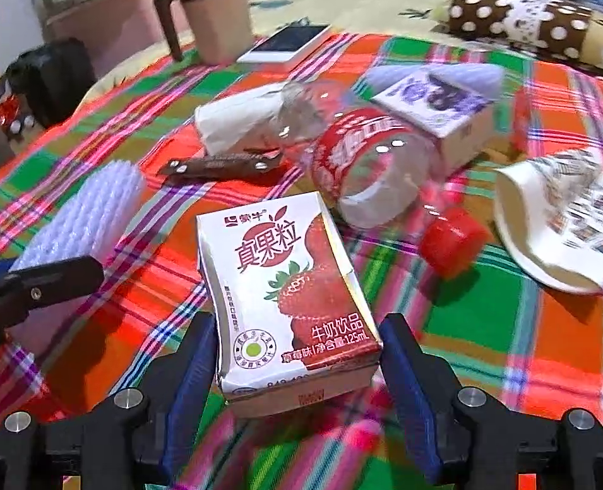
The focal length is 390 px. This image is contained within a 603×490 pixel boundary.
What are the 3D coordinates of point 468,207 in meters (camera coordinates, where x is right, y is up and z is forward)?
(0.099, 0.022, 0.215)

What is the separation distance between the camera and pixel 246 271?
0.432ft

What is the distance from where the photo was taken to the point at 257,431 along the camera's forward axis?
0.143 metres

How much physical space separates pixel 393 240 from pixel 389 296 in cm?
3.7

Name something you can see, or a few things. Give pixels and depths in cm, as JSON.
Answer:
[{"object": "plaid cloth", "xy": [544, 364], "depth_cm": 14.4}, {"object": "strawberry milk carton", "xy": [288, 295], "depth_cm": 12.6}, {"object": "crumpled paper cup", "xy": [566, 216], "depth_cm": 17.9}]

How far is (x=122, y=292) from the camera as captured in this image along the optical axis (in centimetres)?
20.3

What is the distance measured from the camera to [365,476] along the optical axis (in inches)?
4.88

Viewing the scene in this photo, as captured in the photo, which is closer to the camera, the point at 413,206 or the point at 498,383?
the point at 498,383

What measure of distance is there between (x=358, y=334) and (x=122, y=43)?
123.0 centimetres

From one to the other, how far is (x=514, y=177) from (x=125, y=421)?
18.4 cm

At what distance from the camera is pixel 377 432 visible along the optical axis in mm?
137

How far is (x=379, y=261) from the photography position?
0.200 meters

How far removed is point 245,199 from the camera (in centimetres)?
24.7

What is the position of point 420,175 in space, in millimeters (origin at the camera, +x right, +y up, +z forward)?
(65, 37, 204)

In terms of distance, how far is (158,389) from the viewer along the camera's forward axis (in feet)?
0.264

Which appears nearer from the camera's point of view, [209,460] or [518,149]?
[209,460]

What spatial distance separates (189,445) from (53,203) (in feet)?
0.944

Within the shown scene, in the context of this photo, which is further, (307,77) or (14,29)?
(14,29)
